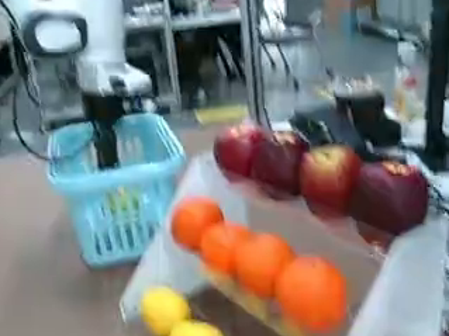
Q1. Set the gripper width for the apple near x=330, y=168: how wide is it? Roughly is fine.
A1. 62 millimeters

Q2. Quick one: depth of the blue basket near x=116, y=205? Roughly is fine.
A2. 876 millimeters

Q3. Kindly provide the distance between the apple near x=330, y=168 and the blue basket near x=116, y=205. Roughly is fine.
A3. 390 millimeters

